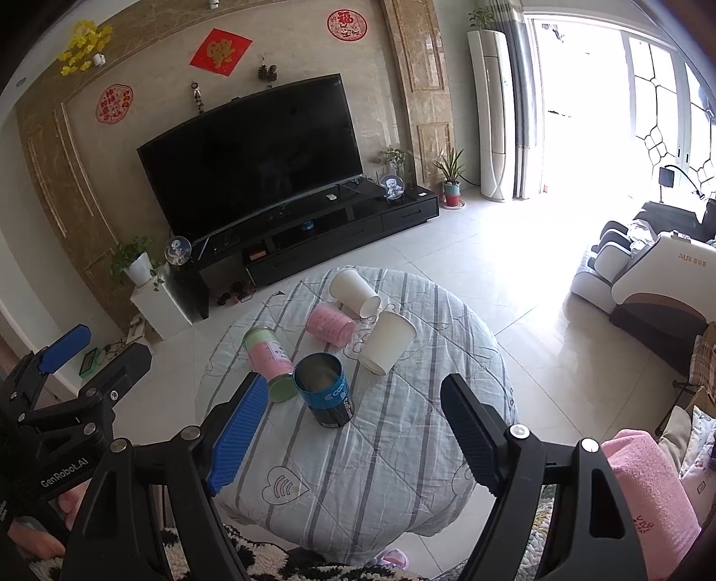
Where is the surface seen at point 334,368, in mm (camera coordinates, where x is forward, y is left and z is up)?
(357, 25, -82)

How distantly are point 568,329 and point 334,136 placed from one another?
1.95 meters

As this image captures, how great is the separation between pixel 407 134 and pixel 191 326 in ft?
7.71

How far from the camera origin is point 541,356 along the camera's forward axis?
113.3cm

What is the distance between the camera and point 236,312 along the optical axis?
182.4 cm

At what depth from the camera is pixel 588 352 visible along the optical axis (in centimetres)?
105.5

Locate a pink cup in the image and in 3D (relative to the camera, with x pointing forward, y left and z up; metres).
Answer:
[330, 322], at (0.485, 0.040, -0.029)

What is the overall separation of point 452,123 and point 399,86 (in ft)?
2.02

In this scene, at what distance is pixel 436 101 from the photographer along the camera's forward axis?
181.9 cm

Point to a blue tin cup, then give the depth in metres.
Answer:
[325,389], 0.328 metres

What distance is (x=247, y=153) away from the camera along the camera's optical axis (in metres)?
1.52

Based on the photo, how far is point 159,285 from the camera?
4.982 feet

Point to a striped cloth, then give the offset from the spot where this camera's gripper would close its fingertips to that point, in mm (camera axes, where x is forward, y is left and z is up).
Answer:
[394, 447], offset (226, -58, -164)

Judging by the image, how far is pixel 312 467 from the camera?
352mm

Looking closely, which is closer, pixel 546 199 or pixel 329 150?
pixel 329 150

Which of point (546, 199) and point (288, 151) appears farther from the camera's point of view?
point (546, 199)

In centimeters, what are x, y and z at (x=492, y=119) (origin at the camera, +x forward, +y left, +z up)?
(181.9, -126.0, 168.8)

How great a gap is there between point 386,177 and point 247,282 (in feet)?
4.41

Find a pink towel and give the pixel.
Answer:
(649, 482)

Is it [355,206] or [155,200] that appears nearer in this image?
[155,200]

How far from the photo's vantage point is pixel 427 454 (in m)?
0.34
